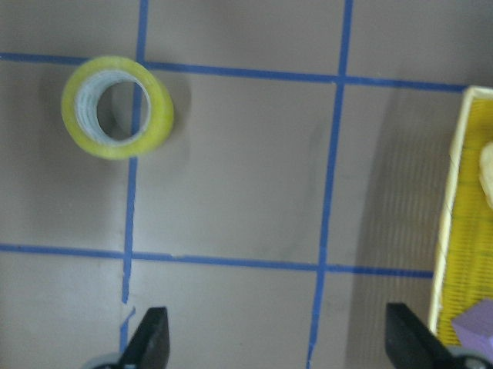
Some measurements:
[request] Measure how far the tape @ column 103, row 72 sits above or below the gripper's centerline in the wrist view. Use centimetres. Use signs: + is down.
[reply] -15.5
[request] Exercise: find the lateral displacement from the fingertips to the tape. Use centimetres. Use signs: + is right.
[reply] -16.9
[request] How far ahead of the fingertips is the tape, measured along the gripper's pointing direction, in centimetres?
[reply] 23.7
